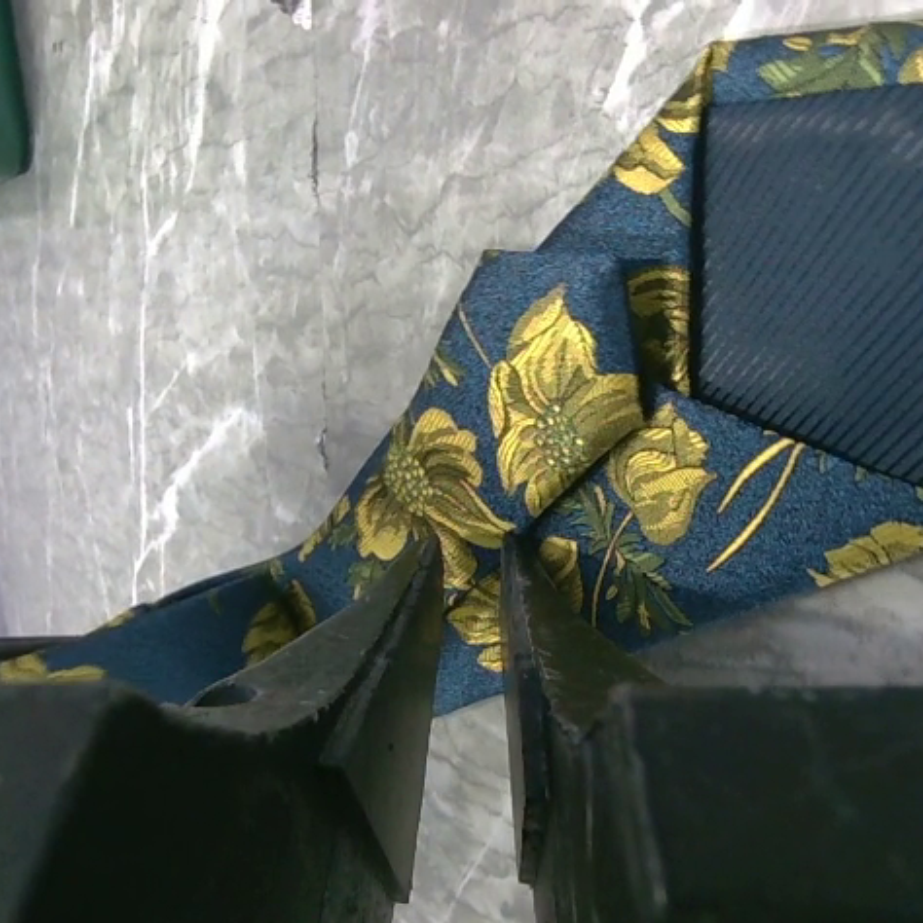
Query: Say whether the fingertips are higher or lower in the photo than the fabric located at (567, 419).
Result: lower
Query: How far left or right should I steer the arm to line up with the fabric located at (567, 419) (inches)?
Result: right: 0.6
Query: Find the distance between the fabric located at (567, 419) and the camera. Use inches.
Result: 4.7
